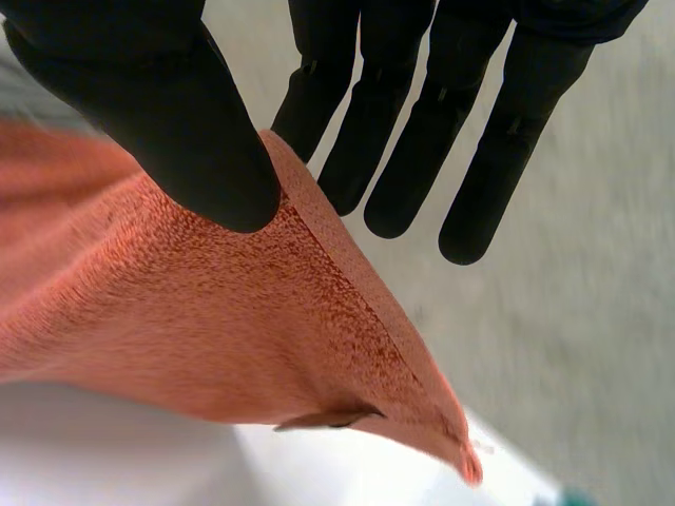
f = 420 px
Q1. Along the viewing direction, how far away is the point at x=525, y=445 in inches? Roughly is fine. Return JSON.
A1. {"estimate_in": 24}

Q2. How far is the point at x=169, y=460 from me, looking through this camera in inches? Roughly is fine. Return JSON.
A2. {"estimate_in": 13}

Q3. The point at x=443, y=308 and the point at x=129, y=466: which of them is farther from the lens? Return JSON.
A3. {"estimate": "point at x=443, y=308"}

